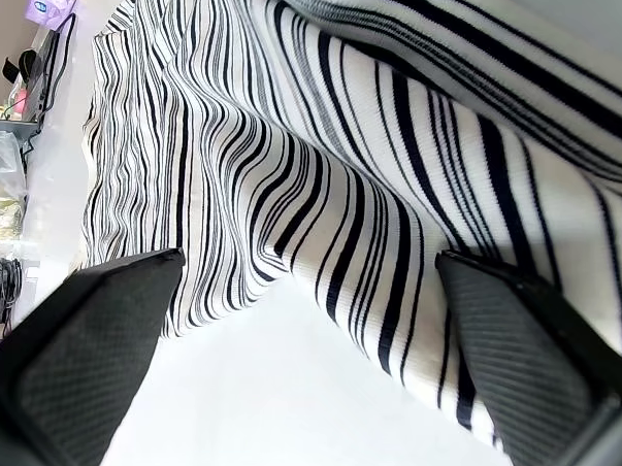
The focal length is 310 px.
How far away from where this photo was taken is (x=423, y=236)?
0.299 feet

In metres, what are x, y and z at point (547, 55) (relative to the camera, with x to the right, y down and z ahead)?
(0.062, -0.047, 0.082)

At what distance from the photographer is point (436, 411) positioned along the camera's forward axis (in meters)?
0.095

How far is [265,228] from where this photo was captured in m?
0.116

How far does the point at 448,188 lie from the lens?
3.18 inches

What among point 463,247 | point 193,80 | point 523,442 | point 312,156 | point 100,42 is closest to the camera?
point 523,442

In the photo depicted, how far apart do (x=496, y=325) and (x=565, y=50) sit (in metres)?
0.074

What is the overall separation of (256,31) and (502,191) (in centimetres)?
10.5

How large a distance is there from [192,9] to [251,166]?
12.6 centimetres

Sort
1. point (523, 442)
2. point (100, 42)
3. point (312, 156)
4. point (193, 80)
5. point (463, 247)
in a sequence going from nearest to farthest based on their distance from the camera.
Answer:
1. point (523, 442)
2. point (463, 247)
3. point (312, 156)
4. point (193, 80)
5. point (100, 42)

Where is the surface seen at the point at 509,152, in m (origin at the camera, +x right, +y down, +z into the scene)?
(0.046, -0.019, 0.071)

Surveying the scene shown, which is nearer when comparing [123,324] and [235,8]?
[123,324]

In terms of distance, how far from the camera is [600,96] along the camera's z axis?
0.073 meters

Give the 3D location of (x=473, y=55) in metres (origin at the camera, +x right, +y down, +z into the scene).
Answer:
(0.045, -0.049, 0.086)

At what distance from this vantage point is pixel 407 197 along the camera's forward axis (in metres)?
0.091

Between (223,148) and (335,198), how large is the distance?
2.75 inches

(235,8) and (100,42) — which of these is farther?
(100,42)

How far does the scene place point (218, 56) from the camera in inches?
6.41

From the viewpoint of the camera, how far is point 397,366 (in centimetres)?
8.9

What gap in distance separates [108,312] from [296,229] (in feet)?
0.199

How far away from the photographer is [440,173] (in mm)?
81

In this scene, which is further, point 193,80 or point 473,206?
point 193,80

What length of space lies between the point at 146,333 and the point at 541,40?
130 millimetres
